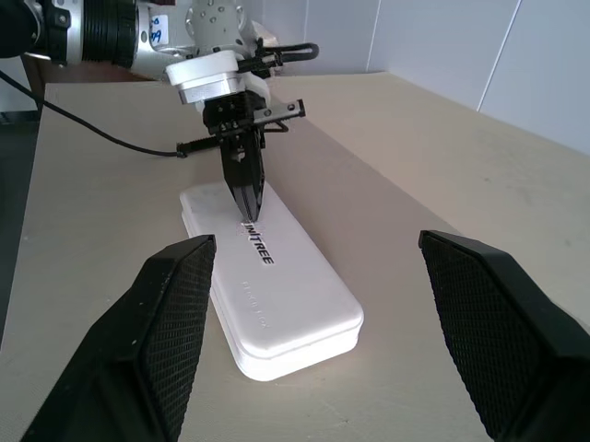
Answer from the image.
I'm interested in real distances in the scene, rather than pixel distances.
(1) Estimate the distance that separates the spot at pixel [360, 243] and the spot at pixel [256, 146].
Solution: Roughly 5.2 inches
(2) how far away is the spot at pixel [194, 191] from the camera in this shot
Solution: Roughly 13.3 inches
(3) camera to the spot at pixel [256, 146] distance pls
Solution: Roughly 11.4 inches
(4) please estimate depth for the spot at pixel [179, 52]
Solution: Roughly 11.2 inches
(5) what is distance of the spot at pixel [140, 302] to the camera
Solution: Roughly 2.6 inches
